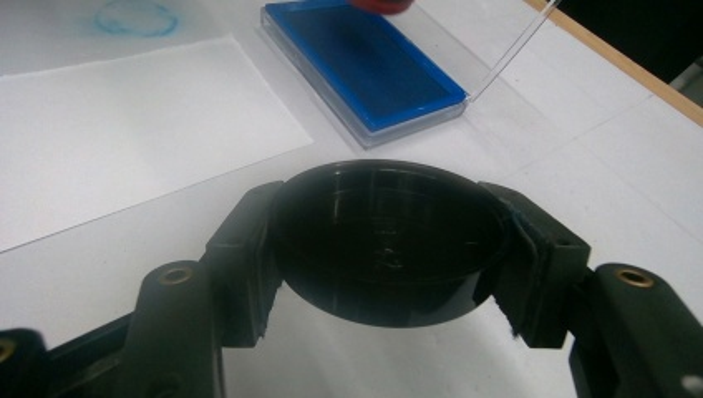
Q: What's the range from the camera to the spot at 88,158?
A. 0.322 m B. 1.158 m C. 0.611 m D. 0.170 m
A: D
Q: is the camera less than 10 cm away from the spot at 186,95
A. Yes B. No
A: B
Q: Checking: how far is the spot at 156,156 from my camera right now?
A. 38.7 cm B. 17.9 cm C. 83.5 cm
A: B
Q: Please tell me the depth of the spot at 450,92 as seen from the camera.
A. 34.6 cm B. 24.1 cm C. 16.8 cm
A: B
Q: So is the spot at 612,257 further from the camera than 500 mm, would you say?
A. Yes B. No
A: B
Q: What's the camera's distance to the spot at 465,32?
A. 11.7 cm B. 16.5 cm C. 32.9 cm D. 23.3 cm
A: C
